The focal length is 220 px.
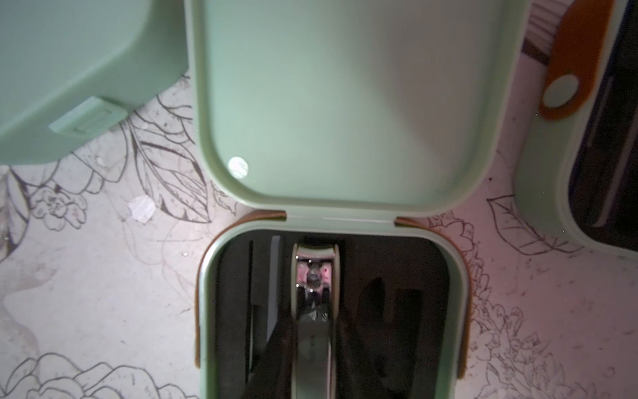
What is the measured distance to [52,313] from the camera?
4.22 inches

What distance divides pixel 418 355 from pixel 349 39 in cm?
12.3

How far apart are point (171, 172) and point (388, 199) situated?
0.314 feet

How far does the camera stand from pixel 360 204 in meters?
0.09

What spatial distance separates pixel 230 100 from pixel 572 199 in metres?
0.14

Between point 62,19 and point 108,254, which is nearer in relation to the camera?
point 62,19

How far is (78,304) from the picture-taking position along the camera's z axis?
0.11 meters

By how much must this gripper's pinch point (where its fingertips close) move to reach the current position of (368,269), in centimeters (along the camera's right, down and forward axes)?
(2.3, -2.1, 0.1)

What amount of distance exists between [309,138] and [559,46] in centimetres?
11.0

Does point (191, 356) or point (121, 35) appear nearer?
point (121, 35)

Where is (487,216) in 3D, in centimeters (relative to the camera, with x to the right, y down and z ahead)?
(8.3, 1.0, 10.7)

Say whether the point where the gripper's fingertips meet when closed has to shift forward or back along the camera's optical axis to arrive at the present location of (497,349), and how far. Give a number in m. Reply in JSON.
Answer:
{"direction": "forward", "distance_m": 0.020}

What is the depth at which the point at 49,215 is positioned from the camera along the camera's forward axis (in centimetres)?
10.2

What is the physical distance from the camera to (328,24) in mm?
71

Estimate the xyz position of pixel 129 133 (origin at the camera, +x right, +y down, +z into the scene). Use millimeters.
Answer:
(-82, -25, 99)

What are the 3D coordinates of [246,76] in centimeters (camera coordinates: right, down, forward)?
(-2.2, -3.7, 7.5)

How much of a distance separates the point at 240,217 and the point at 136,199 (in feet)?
0.16

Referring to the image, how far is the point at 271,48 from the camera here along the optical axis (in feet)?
0.24

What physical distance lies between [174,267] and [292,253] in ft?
0.20

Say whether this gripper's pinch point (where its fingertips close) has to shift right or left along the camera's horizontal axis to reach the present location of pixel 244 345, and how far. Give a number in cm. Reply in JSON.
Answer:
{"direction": "left", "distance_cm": 3.1}

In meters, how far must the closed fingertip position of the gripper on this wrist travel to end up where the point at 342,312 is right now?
0.01

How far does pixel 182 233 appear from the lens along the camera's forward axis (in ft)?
0.34

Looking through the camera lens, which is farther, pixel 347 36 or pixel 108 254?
pixel 108 254

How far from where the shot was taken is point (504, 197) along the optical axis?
0.11 meters

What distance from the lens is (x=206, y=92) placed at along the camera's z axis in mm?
76
